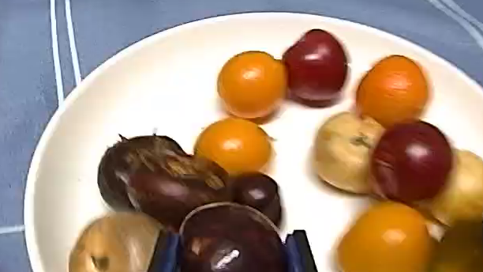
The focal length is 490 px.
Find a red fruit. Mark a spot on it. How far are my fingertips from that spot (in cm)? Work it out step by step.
Where the fingertips would meet: at (228, 245), depth ≈ 13.1 cm
Red fruit: at (315, 61), depth ≈ 26.9 cm
Forward = object depth - fingertip depth = 26.9 - 13.1 = 13.8 cm
Right of the fingertips ≈ 4.8 cm
Down from the fingertips ≈ -6.7 cm
Straight-line distance = sqrt(forward^2 + right^2 + down^2) = sqrt(13.8^2 + 4.8^2 + (-6.7)^2) = 16.1 cm
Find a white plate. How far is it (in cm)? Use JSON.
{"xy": [157, 86], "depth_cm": 28.0}
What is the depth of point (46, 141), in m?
0.223
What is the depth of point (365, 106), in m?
0.252
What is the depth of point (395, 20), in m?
0.362
